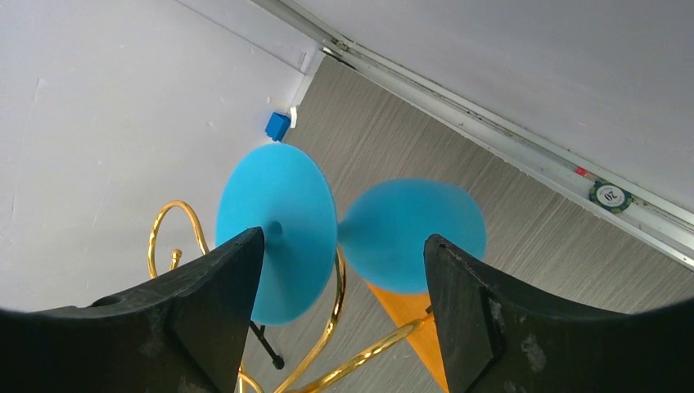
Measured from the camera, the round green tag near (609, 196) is 391 mm away.
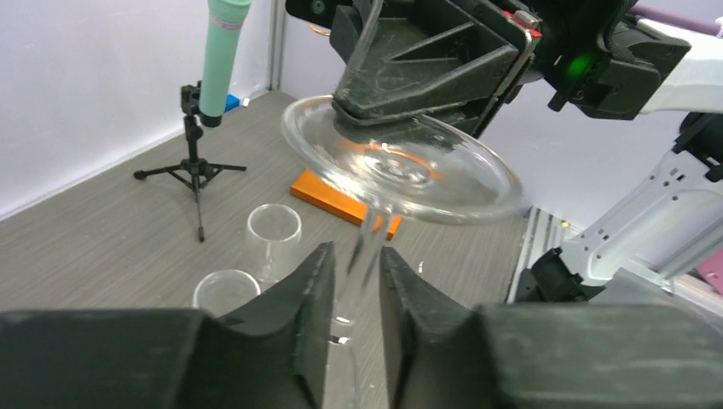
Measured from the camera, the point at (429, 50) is 145 mm away.
